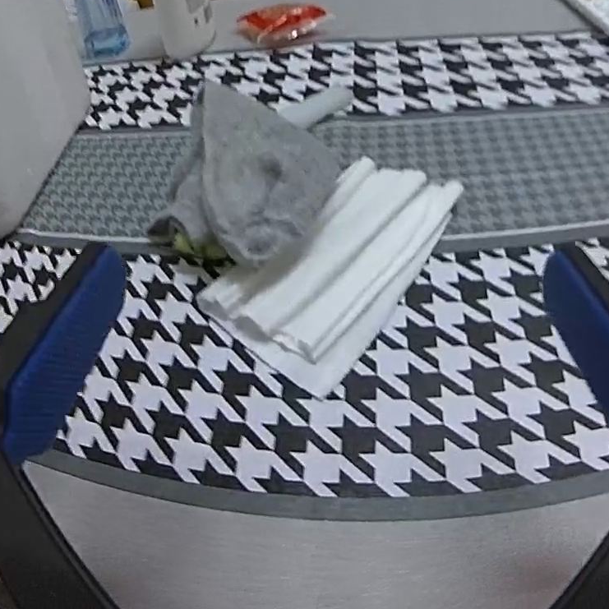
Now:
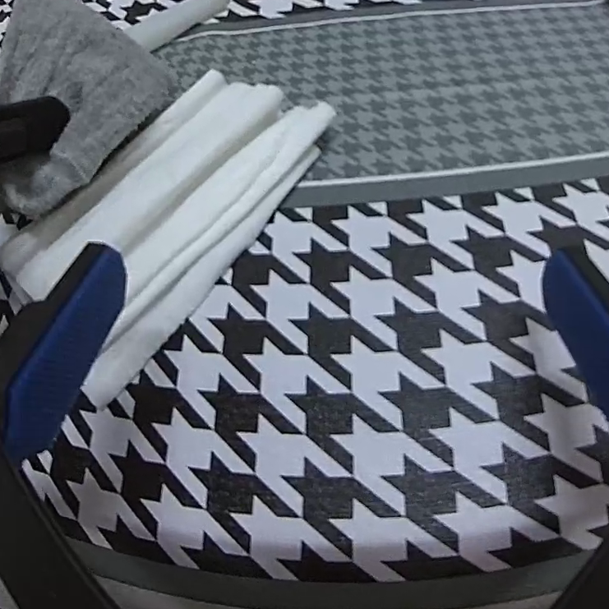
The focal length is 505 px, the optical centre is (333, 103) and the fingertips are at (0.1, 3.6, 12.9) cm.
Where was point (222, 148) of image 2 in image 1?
[390, 212]
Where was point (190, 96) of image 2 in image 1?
[354, 174]
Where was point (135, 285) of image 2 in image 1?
[341, 305]
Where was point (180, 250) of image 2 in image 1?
[370, 280]
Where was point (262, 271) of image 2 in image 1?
[427, 295]
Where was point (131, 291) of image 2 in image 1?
[339, 312]
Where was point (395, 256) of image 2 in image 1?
[516, 282]
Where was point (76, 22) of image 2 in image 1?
[258, 117]
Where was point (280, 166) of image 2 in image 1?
[431, 225]
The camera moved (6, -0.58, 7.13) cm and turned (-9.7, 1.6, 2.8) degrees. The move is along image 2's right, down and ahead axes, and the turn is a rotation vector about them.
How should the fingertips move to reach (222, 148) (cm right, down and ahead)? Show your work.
Match in image 1: (390, 212)
Lens distortion: small
With the camera's turn undone = (390, 212) rotated by (9.7, -1.6, -2.8) degrees = (378, 122)
Parallax in x = 378 − 222 = 156 px
Pixels from centre = 378 − 333 = 45 px
Depth = (focal length × move right − pixels from centre × move ahead) / parallax = (505 × 6 − 45 × 7.13) / 156 = (3030 − 320.85) / 156 = 2709.15 / 156 = 17.4 cm
Right of the camera = (x − centre x) × depth / focal length = (222 − 333) × 17.4 / 505 = -3.8 cm
Down from the camera = (y − centre y) × depth / focal length = (148 − 103) × 17.4 / 505 = 1.6 cm
From the fingertips = (right, down, depth) − fingertips = (-3.8, 1.6, 17.4) − (0.1, 3.6, 12.9) = (-3.9, -2.0, 4.5) cm
Would closing now pinch that exact spot? no
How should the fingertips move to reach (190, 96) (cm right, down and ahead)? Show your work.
Match in image 1: (354, 174)
Lens distortion: small
With the camera's turn undone = (354, 174) rotated by (9.7, -1.6, -2.8) degrees = (341, 87)
Parallax in x = 341 − 190 = 151 px
Pixels from centre = 341 − 333 = 8 px
Depth = (focal length × move right − pixels from centre × move ahead) / parallax = (505 × 6 − 8 × 7.13) / 151 = (3030 − 57.04) / 151 = 2972.96 / 151 = 19.7 cm
Right of the camera = (x − centre x) × depth / focal length = (190 − 333) × 19.7 / 505 = -5.6 cm
Down from the camera = (y − centre y) × depth / focal length = (96 − 103) × 19.7 / 505 = -0.3 cm
From the fingertips = (right, down, depth) − fingertips = (-5.6, -0.3, 19.7) − (0.1, 3.6, 12.9) = (-5.7, -3.9, 6.8) cm
Would closing now pinch that exact spot? no
